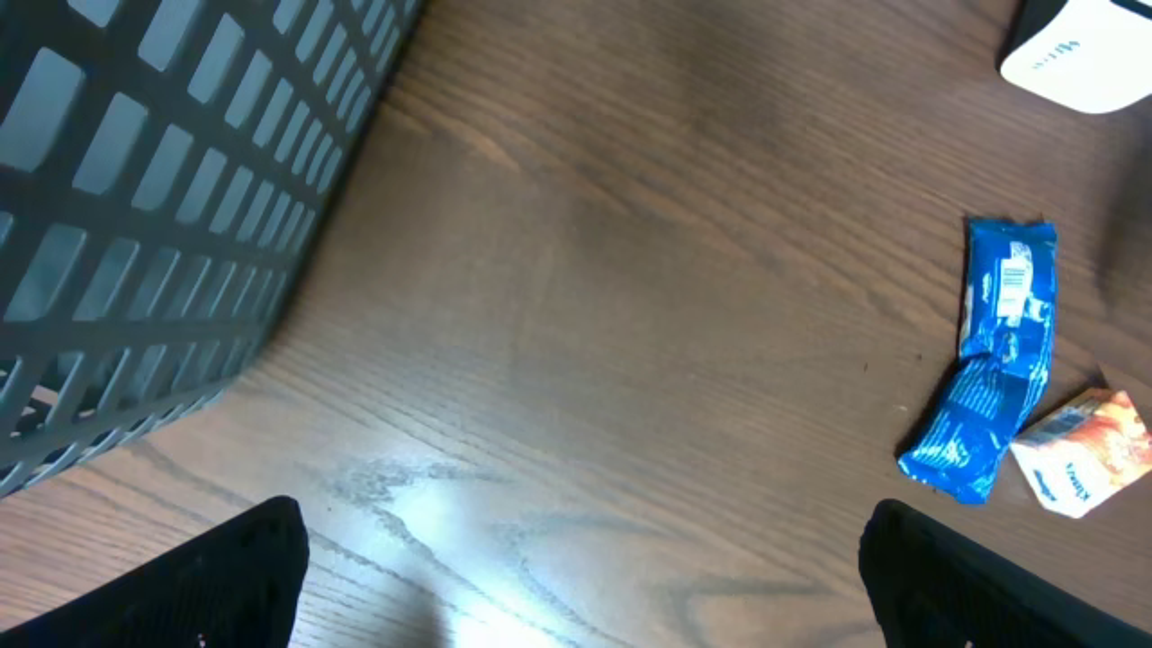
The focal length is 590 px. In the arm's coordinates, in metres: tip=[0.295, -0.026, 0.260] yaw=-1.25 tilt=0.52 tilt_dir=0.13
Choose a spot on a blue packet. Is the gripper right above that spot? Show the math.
Blue packet: at (998, 384)
Going straight down, the gripper lands at: (530, 400)
Error right in the image ≈ 0.298 m
Error up in the image ≈ 0.012 m
Image right, in the arm's axes = (cos(yaw), sin(yaw)) = (cos(-1.25), sin(-1.25)) = (0.315, -0.949)
Image up, in the arm's axes = (-sin(yaw), cos(yaw)) = (0.949, 0.315)
Move = error right * image right + error up * image up = 0.298 * (0.315, -0.949) + 0.012 * (0.949, 0.315) = (0.105, -0.279) m
Goal = tip + move = (0.295, -0.026) + (0.105, -0.279) = (0.400, -0.305) m
Length of the move = sqrt(0.105^2 + (-0.279)^2) = 0.298 m
Lined up (within 0.02 m)? 0.298 >= 0.02, so no
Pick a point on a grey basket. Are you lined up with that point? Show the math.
Grey basket: at (186, 105)
Going straight down, the gripper lands at: (530, 400)
Error right in the image ≈ -0.110 m
Error up in the image ≈ 0.103 m
Image right, in the arm's axes = (cos(yaw), sin(yaw)) = (cos(-1.25), sin(-1.25)) = (0.315, -0.949)
Image up, in the arm's axes = (-sin(yaw), cos(yaw)) = (0.949, 0.315)
Move = error right * image right + error up * image up = -0.110 * (0.315, -0.949) + 0.103 * (0.949, 0.315) = (0.063, 0.137) m
Goal = tip + move = (0.295, -0.026) + (0.063, 0.137) = (0.358, 0.111) m
Length of the move = sqrt(0.063^2 + 0.137^2) = 0.151 m
Lined up (within 0.02 m)? 0.151 >= 0.02, so no
